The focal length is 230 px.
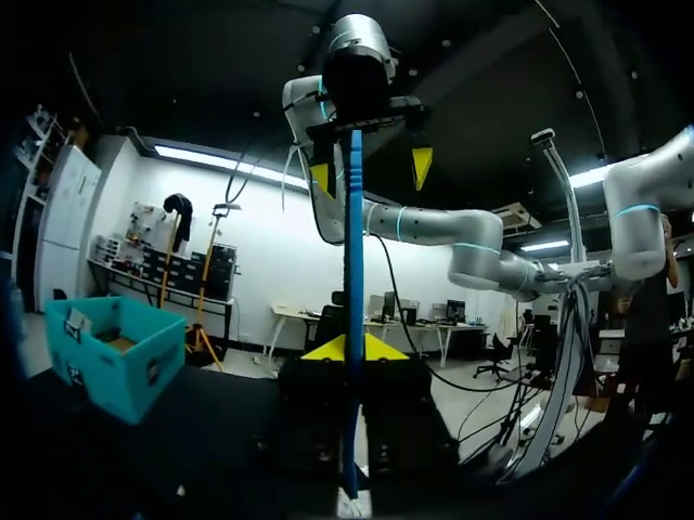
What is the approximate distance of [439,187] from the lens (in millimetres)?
4157

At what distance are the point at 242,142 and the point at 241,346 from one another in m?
2.91

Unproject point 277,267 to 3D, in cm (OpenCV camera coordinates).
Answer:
(-104.1, 16.8, 305.4)

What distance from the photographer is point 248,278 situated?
2.88 m

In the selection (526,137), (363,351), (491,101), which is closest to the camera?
(363,351)

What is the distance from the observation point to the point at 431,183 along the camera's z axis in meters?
4.01

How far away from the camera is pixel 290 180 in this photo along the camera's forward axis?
9.809 feet

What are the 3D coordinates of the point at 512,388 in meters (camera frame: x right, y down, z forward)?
(2.288, 1.910, 2.240)

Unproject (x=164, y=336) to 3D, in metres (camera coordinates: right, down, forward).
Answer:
(-0.435, 0.189, 0.369)

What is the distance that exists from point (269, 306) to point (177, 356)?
8.654 ft

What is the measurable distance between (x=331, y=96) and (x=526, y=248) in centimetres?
553.7

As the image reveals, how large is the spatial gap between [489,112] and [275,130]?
293.8cm

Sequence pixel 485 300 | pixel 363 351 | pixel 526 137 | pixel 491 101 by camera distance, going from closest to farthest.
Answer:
pixel 363 351
pixel 491 101
pixel 526 137
pixel 485 300

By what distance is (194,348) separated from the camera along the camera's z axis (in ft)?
6.39

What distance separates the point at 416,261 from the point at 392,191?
134.8 cm

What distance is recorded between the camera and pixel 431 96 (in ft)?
6.14

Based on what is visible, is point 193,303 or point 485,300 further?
point 485,300

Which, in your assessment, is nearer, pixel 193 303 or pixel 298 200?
pixel 193 303

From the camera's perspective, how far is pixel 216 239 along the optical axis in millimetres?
2765

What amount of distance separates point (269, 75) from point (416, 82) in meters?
1.72

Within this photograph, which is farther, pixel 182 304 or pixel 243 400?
pixel 182 304

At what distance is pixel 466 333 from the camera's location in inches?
160.03

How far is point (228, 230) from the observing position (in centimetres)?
281.5
